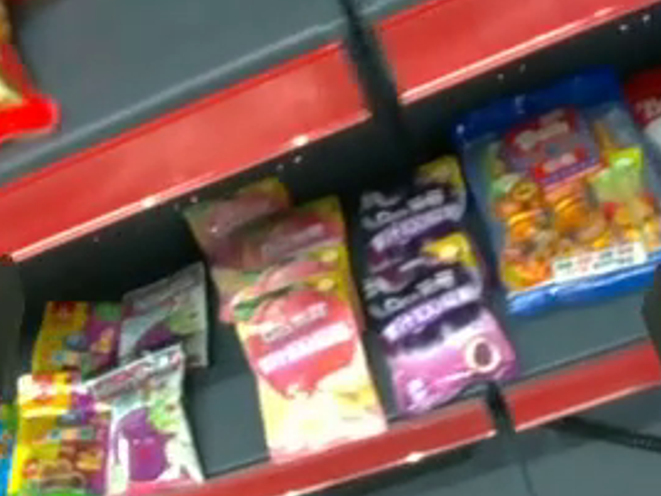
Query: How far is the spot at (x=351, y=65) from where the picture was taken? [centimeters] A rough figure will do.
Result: 39 centimeters
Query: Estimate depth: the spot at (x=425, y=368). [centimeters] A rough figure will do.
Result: 71 centimeters
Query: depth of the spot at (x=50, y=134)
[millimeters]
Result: 417 millimeters
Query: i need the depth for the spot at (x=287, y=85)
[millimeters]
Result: 391 millimeters
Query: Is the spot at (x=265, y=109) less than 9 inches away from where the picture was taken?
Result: no
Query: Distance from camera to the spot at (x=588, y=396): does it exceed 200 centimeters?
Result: no
